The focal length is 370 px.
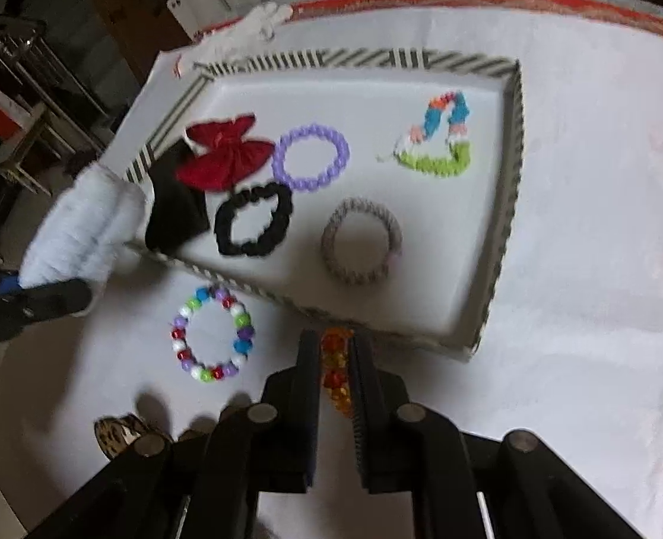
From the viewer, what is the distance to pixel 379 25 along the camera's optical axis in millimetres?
352

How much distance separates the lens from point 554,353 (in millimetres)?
172

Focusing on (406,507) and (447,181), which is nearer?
(406,507)

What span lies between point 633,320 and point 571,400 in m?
0.063

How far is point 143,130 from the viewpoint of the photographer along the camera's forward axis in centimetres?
40.7

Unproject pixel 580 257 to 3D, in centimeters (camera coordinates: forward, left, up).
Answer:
(18.7, -15.4, 0.5)

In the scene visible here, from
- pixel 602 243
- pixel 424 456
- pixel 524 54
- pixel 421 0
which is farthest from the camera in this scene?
pixel 421 0

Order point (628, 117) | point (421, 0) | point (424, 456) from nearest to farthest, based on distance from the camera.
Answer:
point (424, 456) < point (628, 117) < point (421, 0)

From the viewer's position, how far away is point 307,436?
7.5cm

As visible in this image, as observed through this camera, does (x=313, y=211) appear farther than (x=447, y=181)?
Yes

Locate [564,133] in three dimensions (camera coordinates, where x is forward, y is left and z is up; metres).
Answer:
(0.225, -0.181, 0.102)

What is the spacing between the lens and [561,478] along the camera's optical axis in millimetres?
53

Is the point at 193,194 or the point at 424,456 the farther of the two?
the point at 193,194

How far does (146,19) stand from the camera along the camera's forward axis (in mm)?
805

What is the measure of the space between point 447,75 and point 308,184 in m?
0.151

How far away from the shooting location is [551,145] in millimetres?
224

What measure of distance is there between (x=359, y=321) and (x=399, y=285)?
0.032 metres

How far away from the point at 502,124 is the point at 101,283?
0.291m

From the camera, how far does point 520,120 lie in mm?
199

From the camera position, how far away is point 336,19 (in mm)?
386

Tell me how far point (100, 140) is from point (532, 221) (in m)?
2.494

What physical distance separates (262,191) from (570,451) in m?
0.270

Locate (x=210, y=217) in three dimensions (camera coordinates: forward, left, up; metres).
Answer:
(0.287, 0.100, 0.042)
